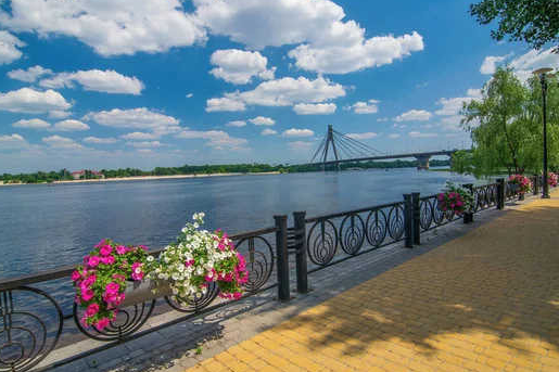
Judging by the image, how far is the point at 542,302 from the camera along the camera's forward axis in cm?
404

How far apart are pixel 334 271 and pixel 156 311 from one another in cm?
341

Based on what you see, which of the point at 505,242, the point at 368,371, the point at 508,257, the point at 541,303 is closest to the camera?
the point at 368,371

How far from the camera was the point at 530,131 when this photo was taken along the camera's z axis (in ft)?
55.6

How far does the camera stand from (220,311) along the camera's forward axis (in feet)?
14.1

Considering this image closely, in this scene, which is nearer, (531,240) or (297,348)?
(297,348)

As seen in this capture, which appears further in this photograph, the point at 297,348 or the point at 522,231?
the point at 522,231

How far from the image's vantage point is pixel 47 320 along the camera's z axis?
724 centimetres

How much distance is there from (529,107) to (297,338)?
19678mm

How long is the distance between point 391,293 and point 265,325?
75.4 inches

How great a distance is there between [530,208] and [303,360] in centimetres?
1264

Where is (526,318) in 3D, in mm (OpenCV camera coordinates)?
(2848, 1524, 3651)

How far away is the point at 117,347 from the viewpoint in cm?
357

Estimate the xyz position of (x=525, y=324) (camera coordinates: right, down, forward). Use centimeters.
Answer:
(272, 154, 351)

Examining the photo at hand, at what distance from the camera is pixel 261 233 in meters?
4.28

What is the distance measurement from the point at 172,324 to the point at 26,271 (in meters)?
12.2

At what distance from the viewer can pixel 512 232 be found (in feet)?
26.4

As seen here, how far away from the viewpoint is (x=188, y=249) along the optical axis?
3.26 metres

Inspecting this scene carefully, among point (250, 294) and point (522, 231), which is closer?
point (250, 294)

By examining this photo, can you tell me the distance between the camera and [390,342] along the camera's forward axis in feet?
10.9

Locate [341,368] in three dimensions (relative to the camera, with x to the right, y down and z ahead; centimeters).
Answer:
(57, 167, 297)

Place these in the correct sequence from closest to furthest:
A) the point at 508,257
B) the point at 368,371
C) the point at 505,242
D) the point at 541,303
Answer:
1. the point at 368,371
2. the point at 541,303
3. the point at 508,257
4. the point at 505,242

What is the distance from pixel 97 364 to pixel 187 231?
4.94 ft
